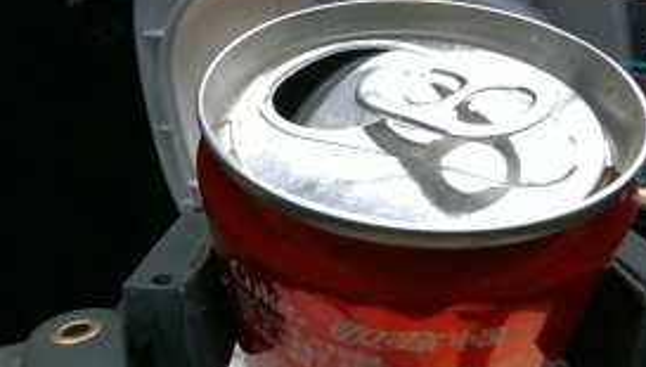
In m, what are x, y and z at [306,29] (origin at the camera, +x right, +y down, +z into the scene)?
(-0.003, -0.029, 0.099)

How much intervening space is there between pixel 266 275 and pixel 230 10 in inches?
6.45

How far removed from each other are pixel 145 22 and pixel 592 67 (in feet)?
0.609

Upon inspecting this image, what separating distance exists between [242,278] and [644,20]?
1691mm

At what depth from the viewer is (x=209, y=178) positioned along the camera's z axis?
72mm

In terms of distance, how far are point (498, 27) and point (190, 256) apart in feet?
0.233

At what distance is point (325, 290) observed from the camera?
0.198ft

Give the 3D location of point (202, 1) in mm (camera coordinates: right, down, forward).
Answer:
(-47, -71, 207)

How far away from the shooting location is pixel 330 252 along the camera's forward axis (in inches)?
2.36

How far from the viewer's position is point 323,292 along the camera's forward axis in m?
0.061

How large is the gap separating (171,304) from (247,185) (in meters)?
0.022

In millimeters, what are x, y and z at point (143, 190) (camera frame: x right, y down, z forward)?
(-467, 21, 1366)

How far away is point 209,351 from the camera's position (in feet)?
0.256

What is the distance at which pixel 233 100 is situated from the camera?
0.086 m

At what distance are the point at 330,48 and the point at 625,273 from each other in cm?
6.3

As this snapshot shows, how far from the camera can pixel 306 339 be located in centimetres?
6.7

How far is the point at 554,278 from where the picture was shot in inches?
2.41

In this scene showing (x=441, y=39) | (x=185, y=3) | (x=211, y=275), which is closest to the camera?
(x=211, y=275)

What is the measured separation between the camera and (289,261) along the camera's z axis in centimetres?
6.2

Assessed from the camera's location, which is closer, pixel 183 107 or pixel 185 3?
pixel 185 3

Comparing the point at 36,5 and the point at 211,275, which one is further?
the point at 36,5

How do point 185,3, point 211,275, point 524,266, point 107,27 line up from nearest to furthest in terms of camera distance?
point 524,266, point 211,275, point 185,3, point 107,27

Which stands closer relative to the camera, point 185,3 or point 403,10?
point 403,10
